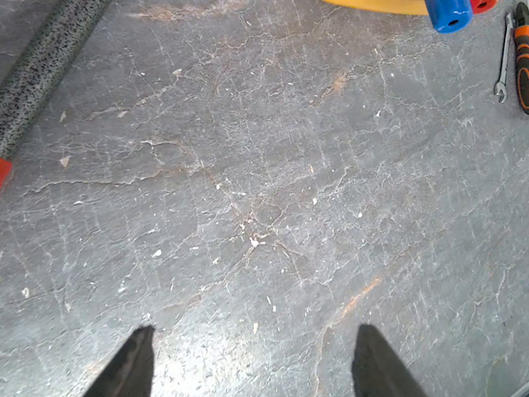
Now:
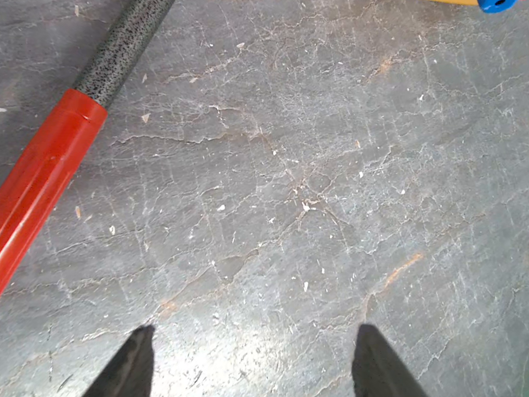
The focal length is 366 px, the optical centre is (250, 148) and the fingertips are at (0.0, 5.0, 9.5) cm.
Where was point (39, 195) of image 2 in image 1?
out of view
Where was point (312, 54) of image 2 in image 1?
[260, 76]
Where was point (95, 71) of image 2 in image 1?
out of view
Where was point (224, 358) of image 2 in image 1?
out of view
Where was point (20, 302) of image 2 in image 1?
out of view
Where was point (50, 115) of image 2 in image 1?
out of view
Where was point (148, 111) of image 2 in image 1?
[68, 153]
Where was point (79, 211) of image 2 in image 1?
out of view
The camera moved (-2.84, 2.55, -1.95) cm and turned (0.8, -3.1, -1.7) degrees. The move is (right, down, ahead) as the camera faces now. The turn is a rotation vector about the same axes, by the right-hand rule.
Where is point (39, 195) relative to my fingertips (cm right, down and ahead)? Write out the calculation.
Match in image 1: out of view, so can't triangulate
Estimated depth ≈ 18.2 cm
Right of the camera = (x - centre x) * depth / focal length = (39 - 250) * 18.2 / 366 = -10.5 cm
Down from the camera = (y - centre y) * depth / focal length = (195 - 148) * 18.2 / 366 = 2.3 cm
From the fingertips = (right, down, depth) - fingertips = (-10.5, 2.3, 18.2) - (0.0, 5.0, 9.5) = (-10.5, -2.7, 8.7) cm
Between the fingers? no
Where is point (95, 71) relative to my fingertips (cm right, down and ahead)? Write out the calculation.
Match in image 1: out of view, so can't triangulate
Estimated depth ≈ 20.1 cm
Right of the camera ≈ -8.5 cm
Down from the camera ≈ -4.0 cm
From the fingertips = (right, down, depth) - fingertips = (-8.5, -4.0, 20.1) - (0.0, 5.0, 9.5) = (-8.5, -9.0, 10.6) cm
Between the fingers? no
